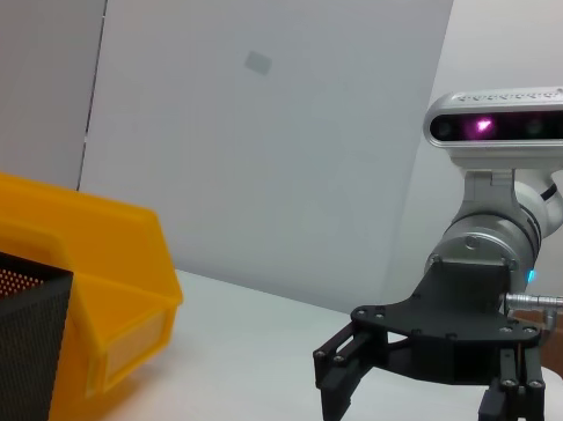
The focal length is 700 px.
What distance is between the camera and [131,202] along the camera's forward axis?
0.909m

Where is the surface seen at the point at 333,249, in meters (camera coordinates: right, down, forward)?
(0.064, 0.048, 0.873)

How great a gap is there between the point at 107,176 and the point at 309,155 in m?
0.266

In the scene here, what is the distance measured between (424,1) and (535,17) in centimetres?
186.2

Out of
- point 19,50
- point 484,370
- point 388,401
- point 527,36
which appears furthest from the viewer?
point 527,36

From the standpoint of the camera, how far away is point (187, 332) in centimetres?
64.7

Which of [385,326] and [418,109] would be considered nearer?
[385,326]

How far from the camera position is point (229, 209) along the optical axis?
88.9cm

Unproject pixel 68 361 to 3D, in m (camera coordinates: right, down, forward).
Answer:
(-0.122, 0.087, 0.398)

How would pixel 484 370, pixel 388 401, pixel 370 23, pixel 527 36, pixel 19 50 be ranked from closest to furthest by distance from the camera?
pixel 484 370
pixel 388 401
pixel 19 50
pixel 370 23
pixel 527 36

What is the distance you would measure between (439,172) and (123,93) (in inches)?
78.63

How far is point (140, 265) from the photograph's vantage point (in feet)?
1.732

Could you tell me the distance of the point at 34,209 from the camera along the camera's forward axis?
0.540 meters

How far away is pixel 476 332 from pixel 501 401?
54 millimetres

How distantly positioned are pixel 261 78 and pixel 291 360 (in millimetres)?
378

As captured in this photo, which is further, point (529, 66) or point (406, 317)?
point (529, 66)

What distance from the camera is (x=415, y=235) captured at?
276.8 centimetres

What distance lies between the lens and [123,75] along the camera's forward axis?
0.891 m

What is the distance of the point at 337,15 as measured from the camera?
840 millimetres

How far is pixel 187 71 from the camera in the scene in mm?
877

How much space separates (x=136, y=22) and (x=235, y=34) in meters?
0.128

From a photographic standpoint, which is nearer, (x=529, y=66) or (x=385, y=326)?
(x=385, y=326)

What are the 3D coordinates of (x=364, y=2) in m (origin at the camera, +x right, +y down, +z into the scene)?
(0.095, -0.240, 0.834)
